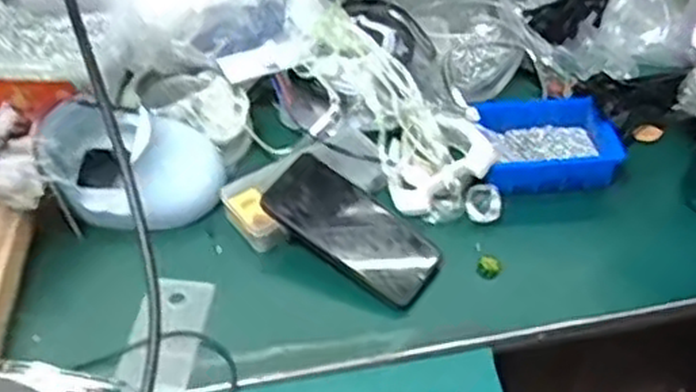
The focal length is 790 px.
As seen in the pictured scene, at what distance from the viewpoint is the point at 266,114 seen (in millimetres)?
885

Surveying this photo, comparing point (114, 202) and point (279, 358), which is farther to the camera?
point (114, 202)

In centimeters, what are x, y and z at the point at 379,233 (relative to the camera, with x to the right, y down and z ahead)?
(3.0, 3.6, 73.5)

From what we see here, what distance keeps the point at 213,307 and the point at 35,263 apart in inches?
6.64

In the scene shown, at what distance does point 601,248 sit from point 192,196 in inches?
15.97

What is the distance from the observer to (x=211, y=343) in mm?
671

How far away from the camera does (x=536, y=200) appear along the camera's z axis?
2.621ft

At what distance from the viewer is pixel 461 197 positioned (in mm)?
779

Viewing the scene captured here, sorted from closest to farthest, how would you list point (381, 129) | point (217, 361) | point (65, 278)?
point (217, 361), point (65, 278), point (381, 129)

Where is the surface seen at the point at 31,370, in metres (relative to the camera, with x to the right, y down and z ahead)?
(-0.242, 0.134, 0.620)

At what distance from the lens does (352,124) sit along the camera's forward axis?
848 millimetres

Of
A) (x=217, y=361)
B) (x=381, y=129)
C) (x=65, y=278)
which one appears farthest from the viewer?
(x=381, y=129)

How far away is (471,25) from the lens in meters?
0.980

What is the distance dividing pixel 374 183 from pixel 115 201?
248mm

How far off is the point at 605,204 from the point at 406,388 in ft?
1.006

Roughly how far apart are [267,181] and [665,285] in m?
0.402

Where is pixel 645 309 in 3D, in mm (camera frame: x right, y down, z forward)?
(276, 106, 712)

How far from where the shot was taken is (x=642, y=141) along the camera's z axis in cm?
87.4

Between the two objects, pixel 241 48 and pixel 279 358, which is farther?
pixel 241 48

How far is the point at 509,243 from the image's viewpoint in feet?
2.472

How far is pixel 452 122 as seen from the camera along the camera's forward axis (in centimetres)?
81.2

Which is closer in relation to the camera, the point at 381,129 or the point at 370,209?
the point at 370,209

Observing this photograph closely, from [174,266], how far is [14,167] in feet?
0.524
